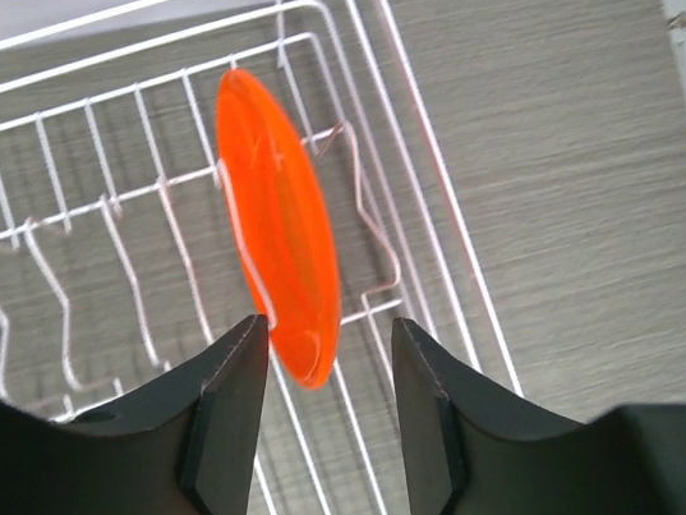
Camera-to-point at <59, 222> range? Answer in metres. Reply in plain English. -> 0.307 metres, roughly.
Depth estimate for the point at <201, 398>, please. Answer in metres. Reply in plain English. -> Estimated at 0.084 metres.
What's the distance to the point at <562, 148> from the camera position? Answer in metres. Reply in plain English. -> 0.334 metres from the camera.
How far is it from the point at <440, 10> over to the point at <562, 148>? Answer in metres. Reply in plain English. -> Best guess: 0.123 metres.
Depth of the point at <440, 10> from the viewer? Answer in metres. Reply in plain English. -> 0.334 metres.
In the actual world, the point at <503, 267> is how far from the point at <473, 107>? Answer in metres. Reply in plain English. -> I'd say 0.107 metres.
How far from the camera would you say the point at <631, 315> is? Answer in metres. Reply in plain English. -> I'd say 0.330 metres.
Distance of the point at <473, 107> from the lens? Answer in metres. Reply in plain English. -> It's about 0.331 metres away.
